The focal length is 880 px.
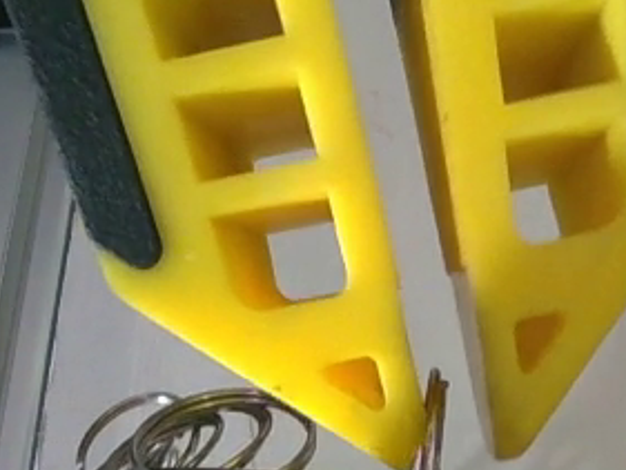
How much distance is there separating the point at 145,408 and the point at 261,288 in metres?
0.20

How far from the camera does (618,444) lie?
25.3 centimetres

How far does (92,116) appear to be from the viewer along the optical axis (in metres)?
0.08

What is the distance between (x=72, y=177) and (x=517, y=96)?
4.6 cm

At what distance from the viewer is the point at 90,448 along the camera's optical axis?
0.908 ft

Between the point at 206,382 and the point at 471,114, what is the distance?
21.5 cm

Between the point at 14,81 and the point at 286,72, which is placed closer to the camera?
the point at 286,72

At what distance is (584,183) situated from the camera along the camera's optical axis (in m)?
0.09

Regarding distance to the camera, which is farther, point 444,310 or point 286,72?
point 444,310

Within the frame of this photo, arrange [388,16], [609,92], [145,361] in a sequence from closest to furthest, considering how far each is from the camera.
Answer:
[609,92] → [145,361] → [388,16]

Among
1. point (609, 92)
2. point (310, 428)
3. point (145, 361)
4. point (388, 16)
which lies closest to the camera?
point (609, 92)

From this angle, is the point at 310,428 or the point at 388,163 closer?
the point at 310,428

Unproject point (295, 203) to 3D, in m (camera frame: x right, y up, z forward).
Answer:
(-0.001, 0.003, 0.081)

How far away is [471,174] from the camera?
0.258ft

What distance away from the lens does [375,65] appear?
0.32m

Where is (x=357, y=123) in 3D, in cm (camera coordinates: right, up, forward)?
(0.4, 1.0, 7.8)

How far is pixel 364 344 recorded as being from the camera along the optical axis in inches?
3.26

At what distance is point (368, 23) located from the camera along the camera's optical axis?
33.1cm

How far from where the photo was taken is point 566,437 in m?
0.26

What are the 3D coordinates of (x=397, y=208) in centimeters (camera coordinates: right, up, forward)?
(2.9, 0.9, 29.7)

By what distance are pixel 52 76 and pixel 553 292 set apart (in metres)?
0.05

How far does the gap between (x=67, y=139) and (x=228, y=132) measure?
0.053ft
